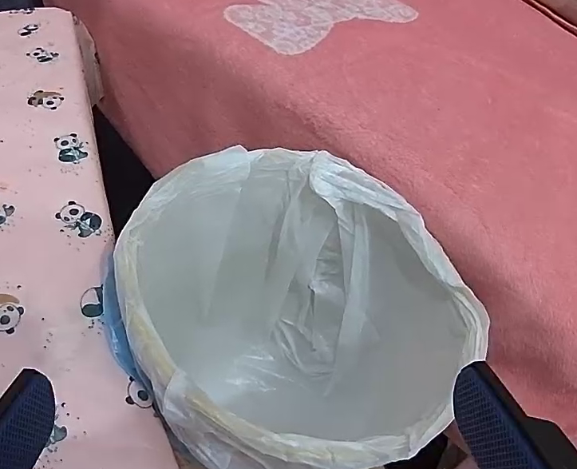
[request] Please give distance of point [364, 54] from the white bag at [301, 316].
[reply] 10.9 inches.
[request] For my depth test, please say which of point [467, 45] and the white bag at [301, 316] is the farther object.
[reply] Point [467, 45].
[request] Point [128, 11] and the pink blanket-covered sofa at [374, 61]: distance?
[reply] 11.3 inches.
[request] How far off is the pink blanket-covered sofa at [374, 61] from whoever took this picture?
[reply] 19.2 inches.
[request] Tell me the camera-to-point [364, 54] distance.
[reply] 19.4 inches.
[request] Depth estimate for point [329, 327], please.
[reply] 18.5 inches.
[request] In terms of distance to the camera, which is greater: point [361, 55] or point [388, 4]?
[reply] Point [388, 4].
